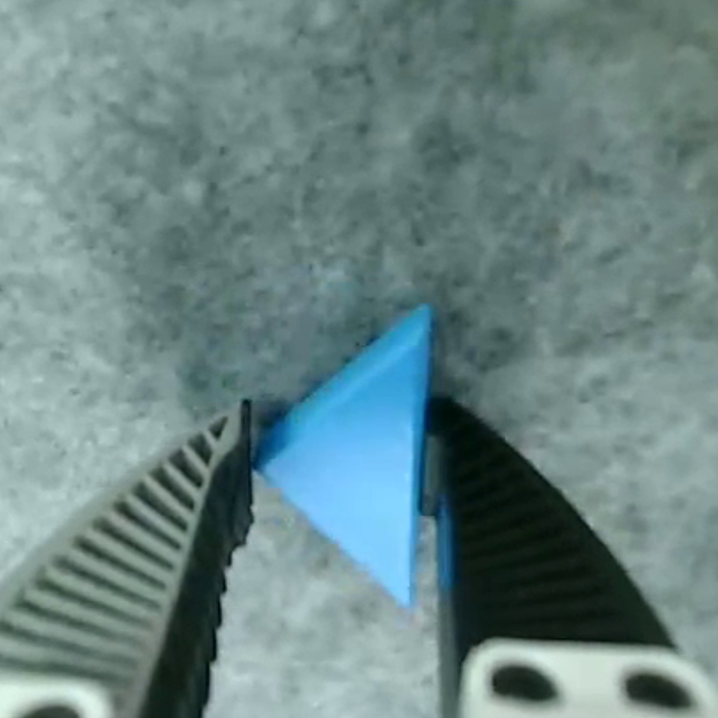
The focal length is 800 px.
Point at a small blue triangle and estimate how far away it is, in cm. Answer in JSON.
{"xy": [341, 454], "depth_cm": 10.9}
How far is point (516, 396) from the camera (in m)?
0.114
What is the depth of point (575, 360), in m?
0.111
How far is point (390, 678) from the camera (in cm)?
13.6
